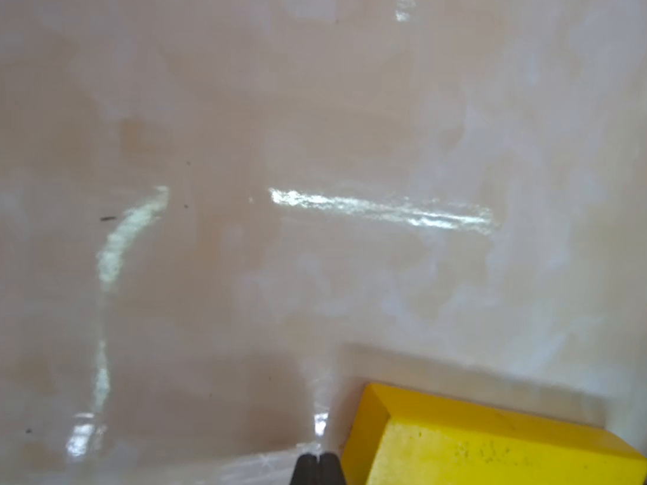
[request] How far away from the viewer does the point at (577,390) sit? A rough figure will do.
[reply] 0.12 metres.
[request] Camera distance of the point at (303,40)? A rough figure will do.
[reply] About 0.09 metres from the camera.
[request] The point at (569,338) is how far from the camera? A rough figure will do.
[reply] The point at (569,338) sits about 0.12 metres away.
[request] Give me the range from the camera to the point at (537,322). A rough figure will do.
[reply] Close to 0.11 metres.
